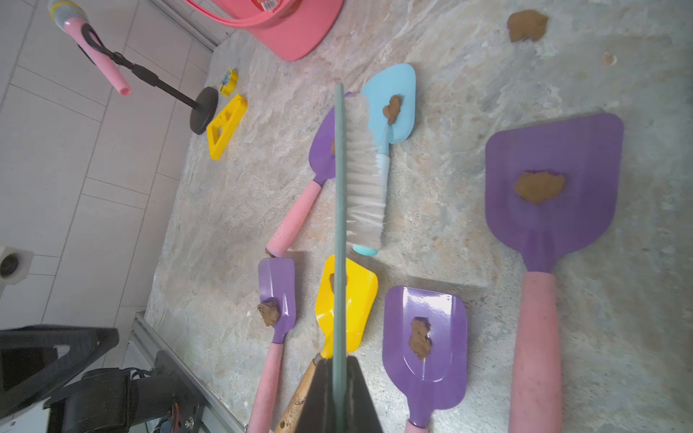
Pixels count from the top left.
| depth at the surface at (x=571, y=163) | 168 mm |
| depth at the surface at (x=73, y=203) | 538 mm |
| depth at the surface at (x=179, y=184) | 662 mm |
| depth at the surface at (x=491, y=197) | 194 mm |
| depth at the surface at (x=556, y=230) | 172 mm |
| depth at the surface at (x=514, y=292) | 186 mm |
